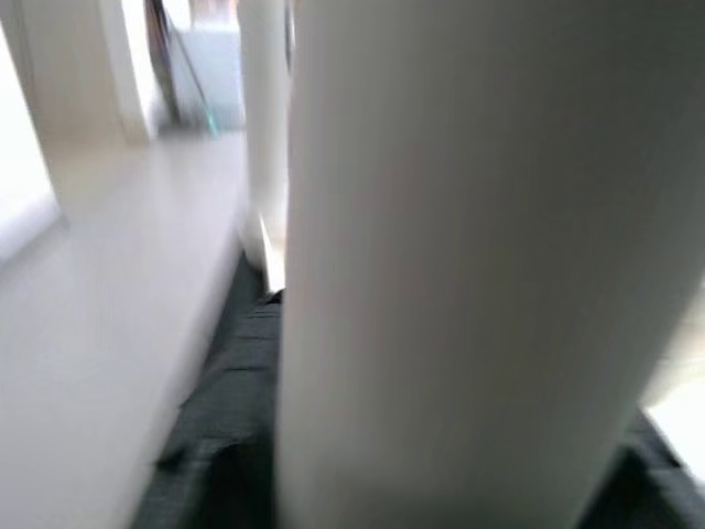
Q: Checking: how far is pixel (421, 435) from my camera right now?
A: The range from the camera to pixel (421, 435) is 0.064 metres.
Q: Depth reading at pixel (531, 411)?
A: The camera depth at pixel (531, 411) is 0.060 metres.
Q: So how far away from us is pixel (342, 354) in this picture?
A: The range from the camera to pixel (342, 354) is 0.067 metres.
Q: Need depth of the leg at (463, 265) from the camera.
A: The camera sees the leg at (463, 265) at a depth of 0.052 metres.
Q: Please report the distance between the lens and pixel (483, 354).
A: Pixel (483, 354) has a depth from the camera of 0.056 metres.
Q: Work out how far pixel (586, 431) is from the camera's viewpoint.
A: The camera is separated from pixel (586, 431) by 0.064 metres.
Q: please estimate depth for pixel (376, 348)
A: In camera coordinates, pixel (376, 348) has a depth of 0.062 metres.
Q: What distance is pixel (354, 293) from the camera at?
A: The camera is separated from pixel (354, 293) by 0.061 metres.
